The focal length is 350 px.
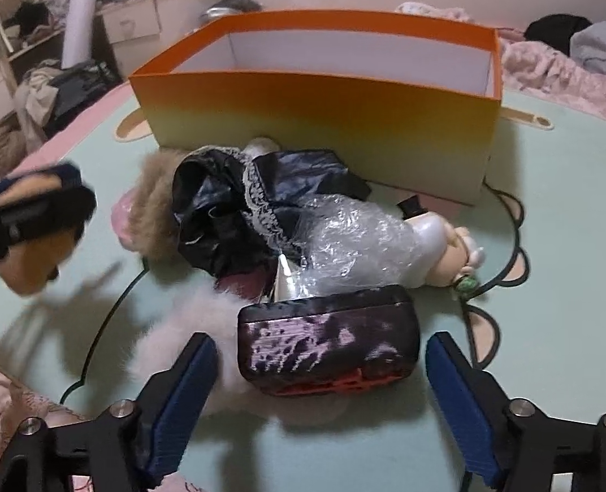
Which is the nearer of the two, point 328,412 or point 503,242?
point 328,412

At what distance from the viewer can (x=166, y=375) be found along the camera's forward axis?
8.8 cm

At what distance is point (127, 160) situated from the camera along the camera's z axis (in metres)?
0.258

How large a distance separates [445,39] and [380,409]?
0.241 metres

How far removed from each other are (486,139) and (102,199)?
0.253m

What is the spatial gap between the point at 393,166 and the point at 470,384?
0.127m

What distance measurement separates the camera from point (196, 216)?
13.5 cm

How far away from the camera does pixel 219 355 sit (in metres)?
0.115

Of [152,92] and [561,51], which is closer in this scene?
[152,92]

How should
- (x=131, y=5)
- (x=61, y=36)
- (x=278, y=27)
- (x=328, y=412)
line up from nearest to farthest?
(x=328, y=412), (x=278, y=27), (x=131, y=5), (x=61, y=36)

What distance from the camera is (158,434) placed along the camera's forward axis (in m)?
0.068

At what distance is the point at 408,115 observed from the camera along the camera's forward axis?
15.0cm

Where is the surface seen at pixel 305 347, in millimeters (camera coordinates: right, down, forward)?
(1, 31, 102)

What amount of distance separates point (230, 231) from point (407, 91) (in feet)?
0.323

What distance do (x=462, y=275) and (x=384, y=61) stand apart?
183mm

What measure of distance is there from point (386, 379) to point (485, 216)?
0.115 meters

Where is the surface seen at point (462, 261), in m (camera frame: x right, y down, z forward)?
(0.064, 0.006, 0.130)

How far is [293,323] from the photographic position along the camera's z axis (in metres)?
0.106

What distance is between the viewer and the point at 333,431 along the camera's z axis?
11.8cm

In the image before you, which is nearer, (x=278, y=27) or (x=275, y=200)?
(x=275, y=200)

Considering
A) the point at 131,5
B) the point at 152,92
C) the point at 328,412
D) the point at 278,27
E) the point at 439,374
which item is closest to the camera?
the point at 439,374

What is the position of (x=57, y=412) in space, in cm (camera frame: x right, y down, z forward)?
(-11.9, 7.9, 12.3)

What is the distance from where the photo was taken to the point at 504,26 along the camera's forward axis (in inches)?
38.07
